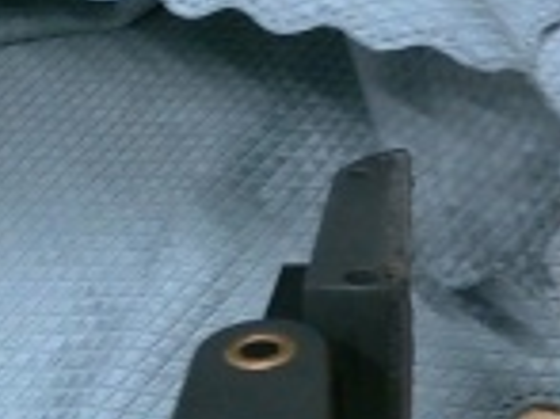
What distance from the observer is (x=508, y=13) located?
158 mm

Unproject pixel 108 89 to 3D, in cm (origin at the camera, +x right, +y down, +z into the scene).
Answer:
(-3.1, -2.3, 16.5)

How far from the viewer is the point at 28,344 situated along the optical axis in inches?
5.61

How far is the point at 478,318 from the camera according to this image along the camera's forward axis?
114 mm

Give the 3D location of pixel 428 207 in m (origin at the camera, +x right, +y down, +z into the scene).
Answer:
(0.022, 0.000, 0.119)

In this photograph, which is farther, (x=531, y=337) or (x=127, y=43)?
(x=127, y=43)

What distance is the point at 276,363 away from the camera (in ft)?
0.23

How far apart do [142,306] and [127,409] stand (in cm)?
1.9

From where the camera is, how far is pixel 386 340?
7.3 cm

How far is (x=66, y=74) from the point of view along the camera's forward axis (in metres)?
0.17

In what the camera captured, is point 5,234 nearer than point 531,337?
No

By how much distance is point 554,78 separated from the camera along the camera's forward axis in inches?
5.85

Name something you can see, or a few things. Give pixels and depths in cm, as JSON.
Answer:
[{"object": "cloth", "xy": [93, 123], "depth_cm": 16.2}]

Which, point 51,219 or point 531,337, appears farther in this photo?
point 51,219

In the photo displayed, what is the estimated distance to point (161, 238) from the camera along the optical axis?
14.7cm

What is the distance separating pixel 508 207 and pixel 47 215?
0.273 feet
